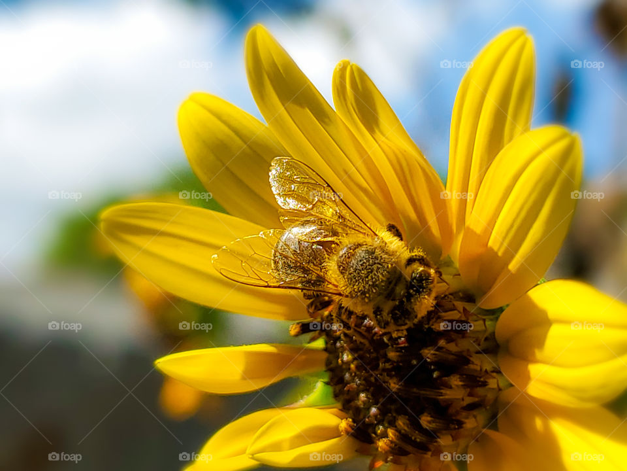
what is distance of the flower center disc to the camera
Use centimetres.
6.3 centimetres
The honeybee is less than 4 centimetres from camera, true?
no
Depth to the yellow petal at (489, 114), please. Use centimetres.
5.7 centimetres
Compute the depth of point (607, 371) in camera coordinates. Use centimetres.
4.9 centimetres
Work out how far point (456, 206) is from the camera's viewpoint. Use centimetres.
6.1 centimetres
